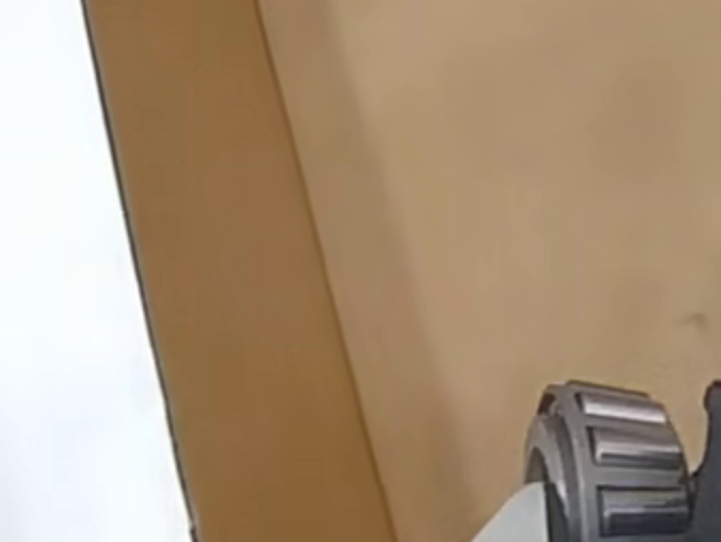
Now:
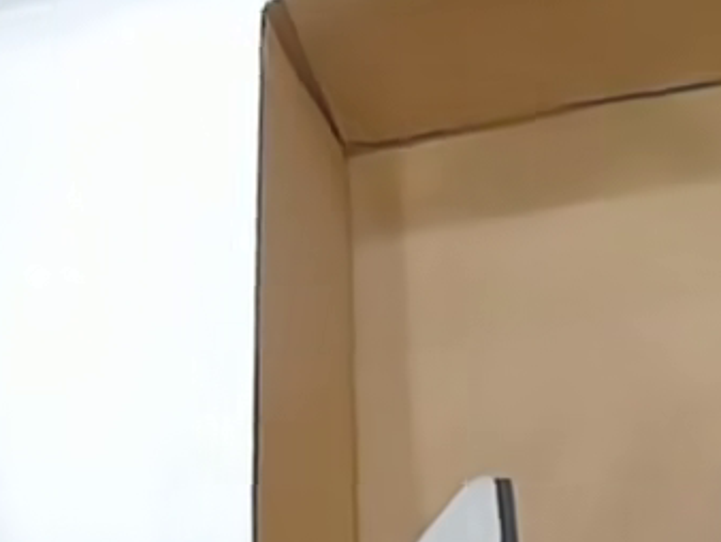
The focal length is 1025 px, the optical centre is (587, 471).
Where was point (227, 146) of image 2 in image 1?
out of view
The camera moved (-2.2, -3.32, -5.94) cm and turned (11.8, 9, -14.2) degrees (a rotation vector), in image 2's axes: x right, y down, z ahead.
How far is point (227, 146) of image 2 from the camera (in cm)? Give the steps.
Same point in image 1: out of view, so can't triangulate
Estimated depth: about 34.8 cm
